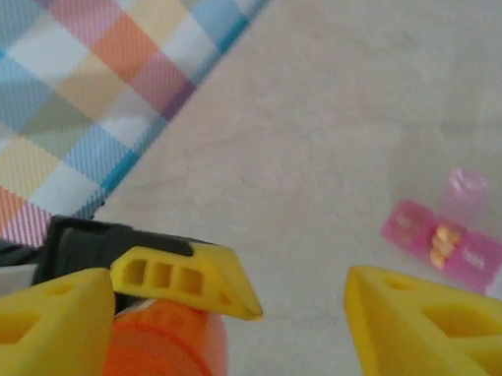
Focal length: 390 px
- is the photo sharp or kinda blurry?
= kinda blurry
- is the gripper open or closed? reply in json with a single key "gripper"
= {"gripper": "open"}
- Is the gripper going to be short of the pink pill box at column 445, row 244 even after moving 20 cm in the direction it points? True or false?
= False.
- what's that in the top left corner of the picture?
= a checkered cloth
